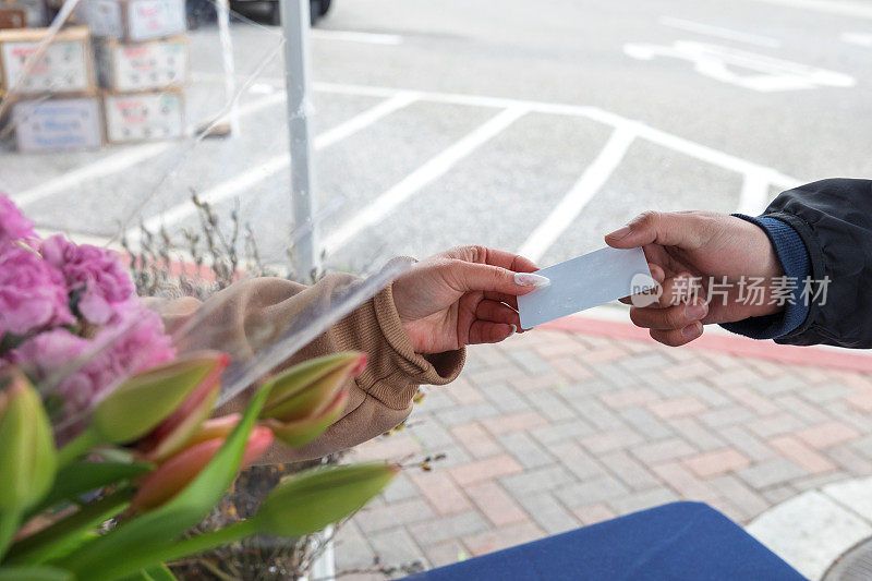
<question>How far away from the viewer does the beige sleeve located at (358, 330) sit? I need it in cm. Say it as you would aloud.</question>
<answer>Eighty-seven centimetres</answer>
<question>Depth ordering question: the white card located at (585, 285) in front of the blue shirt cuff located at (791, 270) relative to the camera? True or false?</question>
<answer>True</answer>
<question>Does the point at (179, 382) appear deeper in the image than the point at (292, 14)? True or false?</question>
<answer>False</answer>
